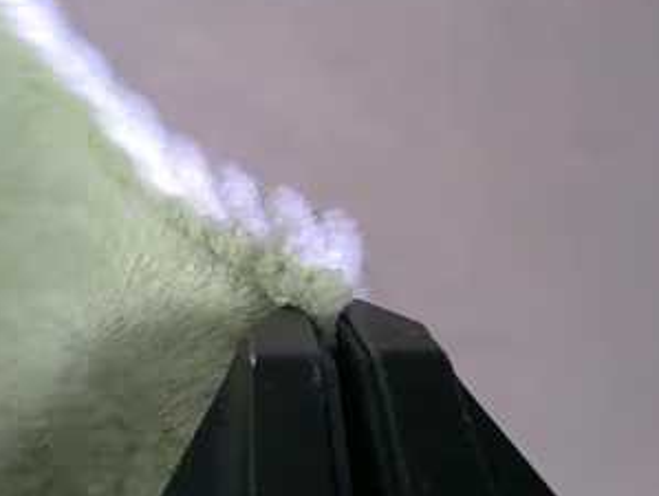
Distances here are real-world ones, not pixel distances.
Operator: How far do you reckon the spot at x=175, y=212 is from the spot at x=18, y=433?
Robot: The distance of the spot at x=175, y=212 from the spot at x=18, y=433 is about 30mm.
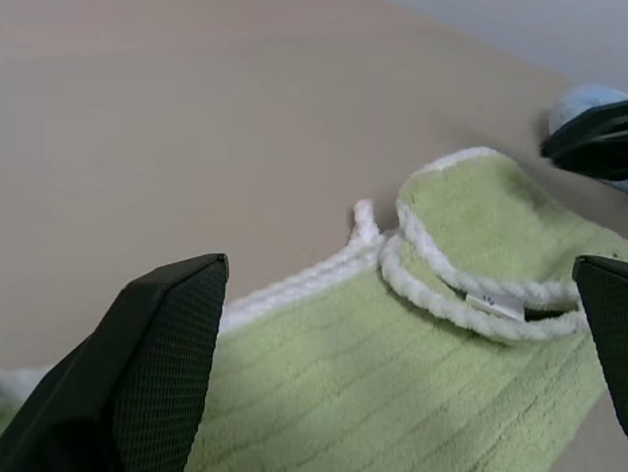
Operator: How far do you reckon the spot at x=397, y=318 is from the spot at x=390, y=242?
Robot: The distance of the spot at x=397, y=318 from the spot at x=390, y=242 is about 40mm.
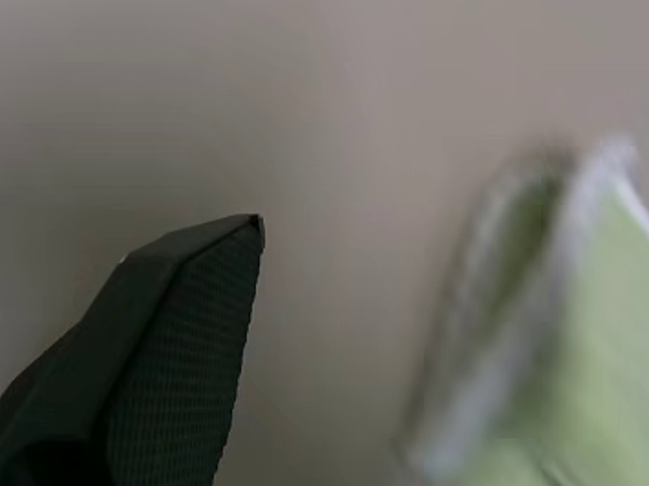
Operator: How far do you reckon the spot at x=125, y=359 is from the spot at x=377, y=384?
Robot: The distance of the spot at x=125, y=359 from the spot at x=377, y=384 is about 69mm.
